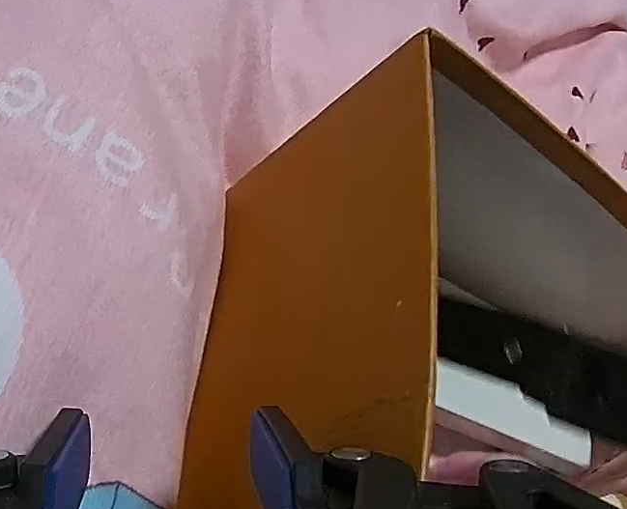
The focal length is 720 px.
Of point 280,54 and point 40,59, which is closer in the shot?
point 40,59

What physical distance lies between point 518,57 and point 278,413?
437 mm

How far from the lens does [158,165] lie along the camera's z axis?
21.2 centimetres

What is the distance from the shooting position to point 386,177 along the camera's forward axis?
196 millimetres

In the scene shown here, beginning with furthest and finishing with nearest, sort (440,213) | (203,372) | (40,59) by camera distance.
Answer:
(440,213), (203,372), (40,59)

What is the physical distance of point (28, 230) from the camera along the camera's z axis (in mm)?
165

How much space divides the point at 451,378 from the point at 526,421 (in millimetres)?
50

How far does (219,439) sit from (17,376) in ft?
0.241

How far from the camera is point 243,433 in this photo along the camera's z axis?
197mm

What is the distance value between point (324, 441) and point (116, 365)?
2.18 inches

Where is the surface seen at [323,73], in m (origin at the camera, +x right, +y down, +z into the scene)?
(0.006, -0.081, 0.318)

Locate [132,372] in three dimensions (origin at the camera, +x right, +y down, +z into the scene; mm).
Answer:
(-46, 31, 180)

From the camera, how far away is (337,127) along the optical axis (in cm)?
22.7

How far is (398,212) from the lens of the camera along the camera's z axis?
0.615 feet

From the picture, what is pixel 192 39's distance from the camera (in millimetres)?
254

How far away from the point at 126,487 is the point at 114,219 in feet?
0.234

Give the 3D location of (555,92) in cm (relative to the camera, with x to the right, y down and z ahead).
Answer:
(18.4, -11.8, 50.9)

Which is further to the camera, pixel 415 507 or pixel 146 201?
pixel 146 201

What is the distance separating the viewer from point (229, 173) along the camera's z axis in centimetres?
26.2

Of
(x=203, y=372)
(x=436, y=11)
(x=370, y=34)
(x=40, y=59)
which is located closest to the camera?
(x=40, y=59)

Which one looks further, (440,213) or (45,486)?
(440,213)

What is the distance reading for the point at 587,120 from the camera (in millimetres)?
529

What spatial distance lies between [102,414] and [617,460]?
0.878 ft
